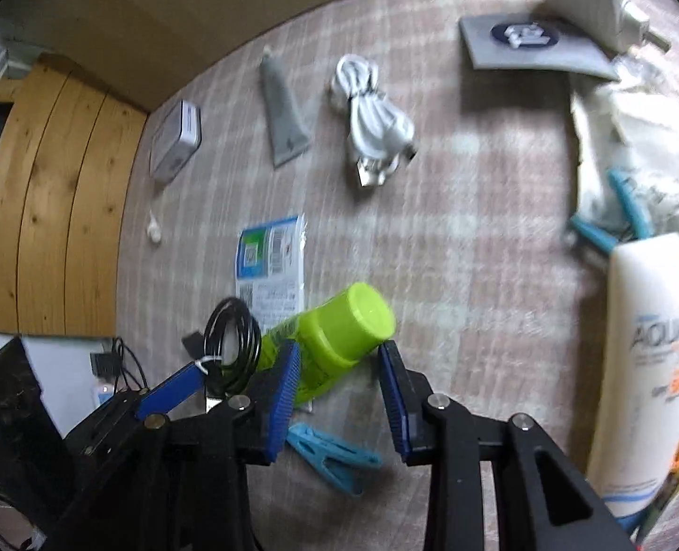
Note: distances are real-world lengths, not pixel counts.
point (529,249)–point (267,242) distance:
14.3 centimeters
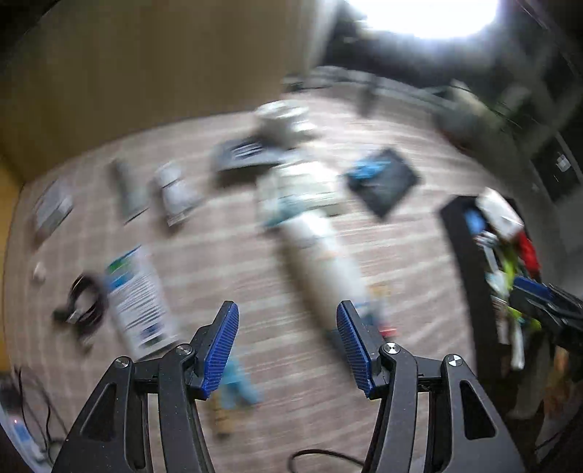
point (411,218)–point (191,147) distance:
31.2 centimeters
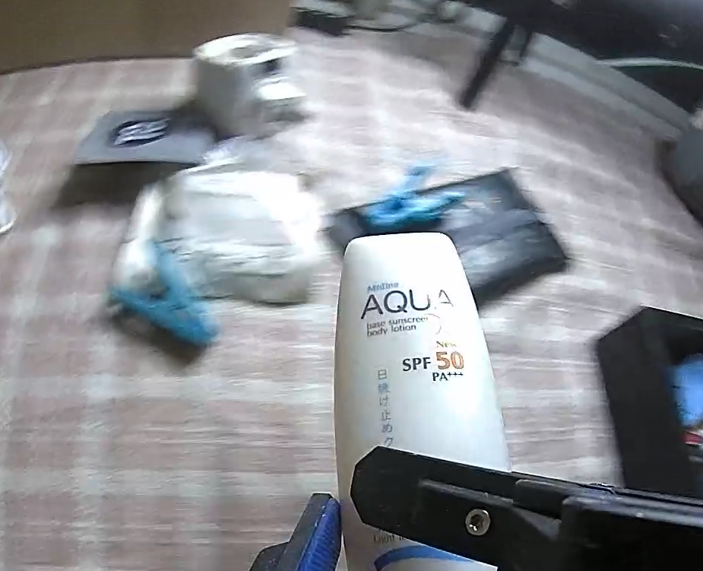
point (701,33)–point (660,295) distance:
40.5 centimeters
